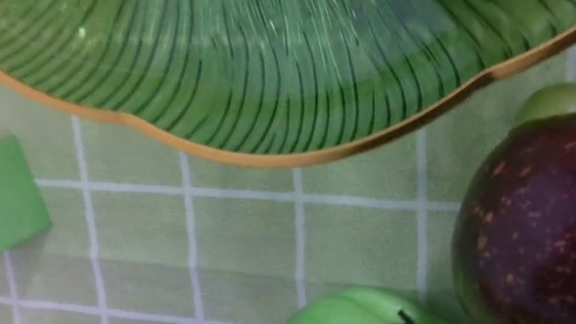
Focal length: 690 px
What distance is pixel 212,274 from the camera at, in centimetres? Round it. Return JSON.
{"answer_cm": 23}

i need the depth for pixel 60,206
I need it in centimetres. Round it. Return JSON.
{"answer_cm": 25}

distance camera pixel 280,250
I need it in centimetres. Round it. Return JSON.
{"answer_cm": 22}

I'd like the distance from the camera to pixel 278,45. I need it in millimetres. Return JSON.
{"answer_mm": 199}

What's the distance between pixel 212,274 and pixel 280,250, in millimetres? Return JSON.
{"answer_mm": 29}

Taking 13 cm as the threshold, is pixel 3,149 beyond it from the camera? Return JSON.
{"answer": true}

